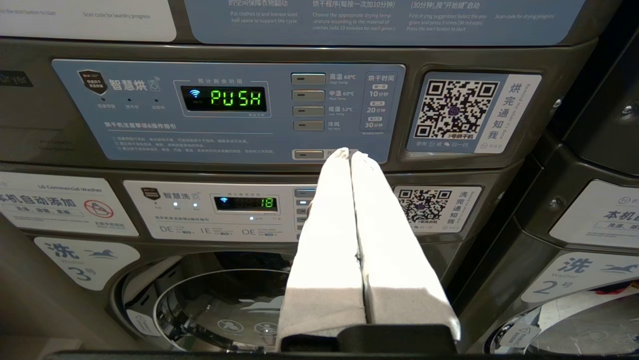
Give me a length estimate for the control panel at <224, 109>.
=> about 281 mm
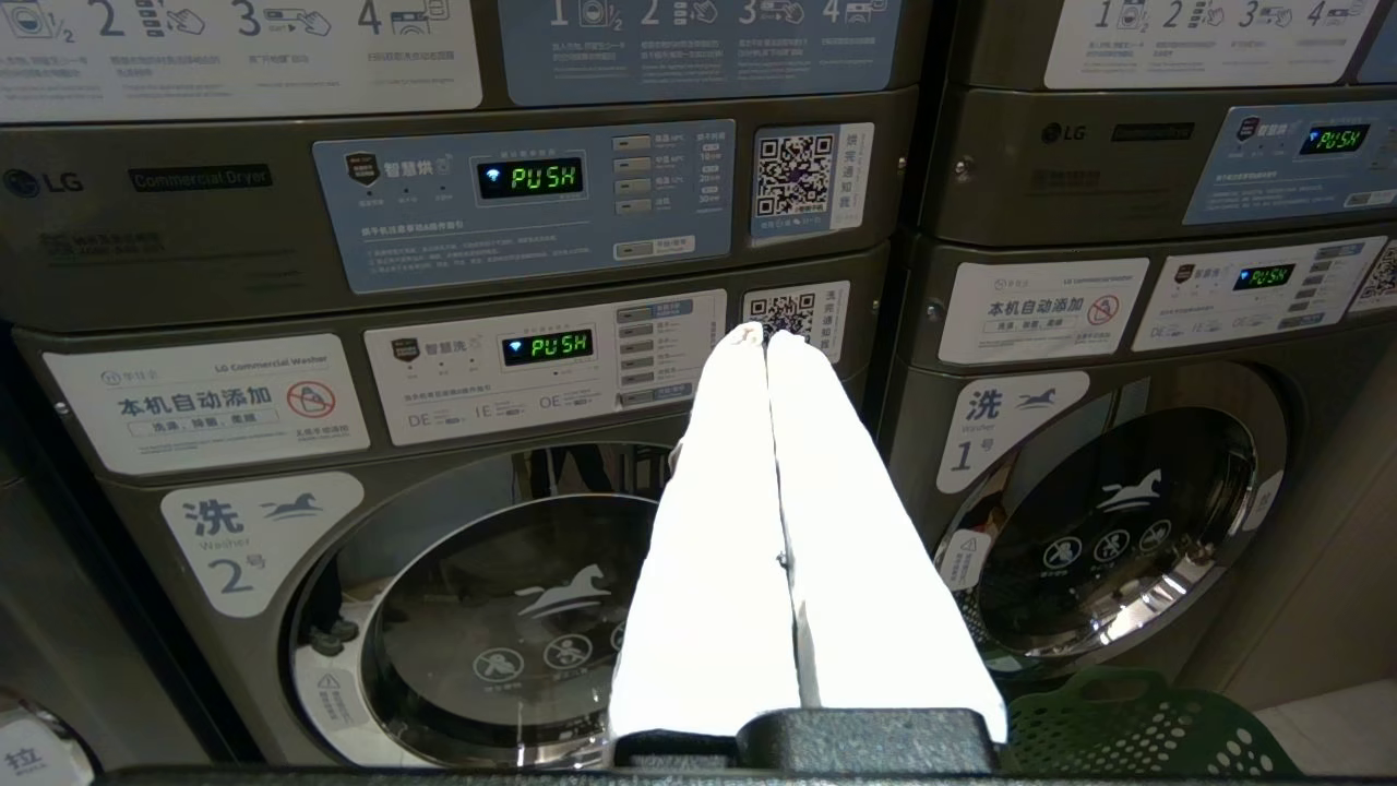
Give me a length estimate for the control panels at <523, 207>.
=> about 279 mm
